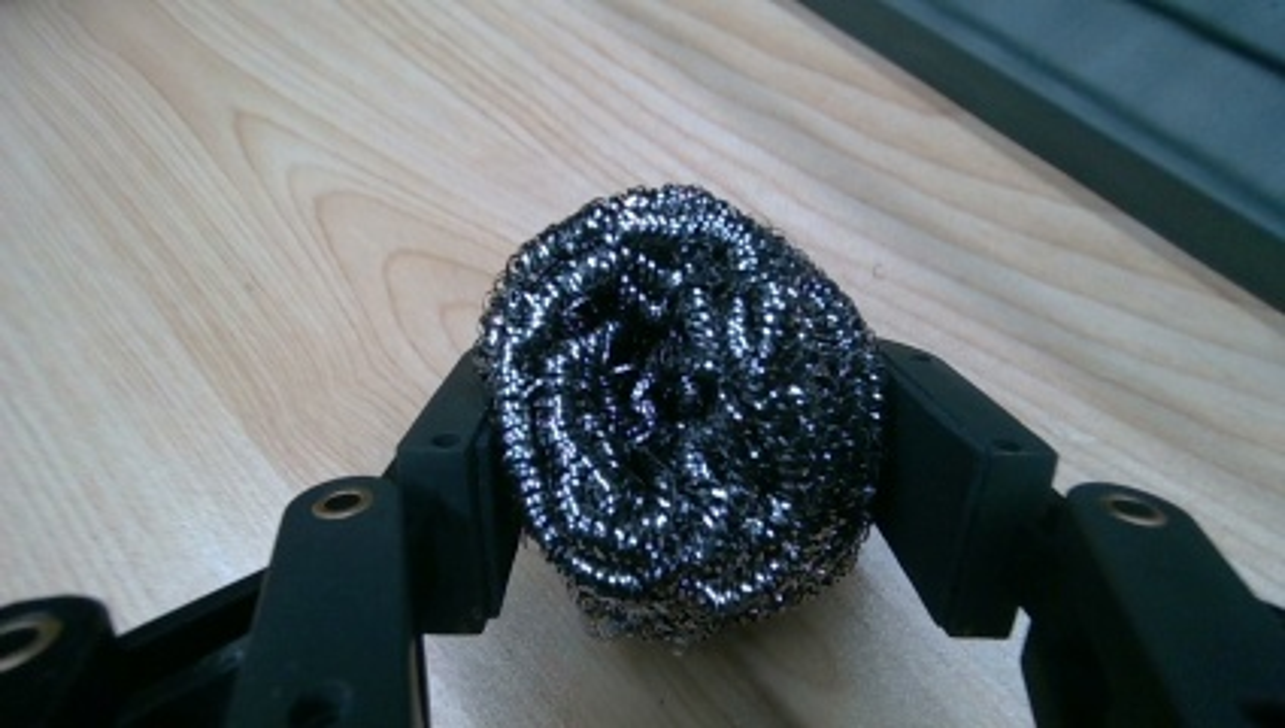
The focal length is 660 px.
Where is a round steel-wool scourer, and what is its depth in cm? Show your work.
Position in the image: (680, 356)
Endpoints: (624, 195), (759, 617)
Size in the image = √((759 - 624)² + (617 - 195)²) = 443 px
Real size ≈ 5.5 cm
Depth = focal length × real size / size in the image = 660 × 5.5 / 443 = 8.2 cm
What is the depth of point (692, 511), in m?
0.076
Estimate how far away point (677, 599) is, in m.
0.075
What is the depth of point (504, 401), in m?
0.081
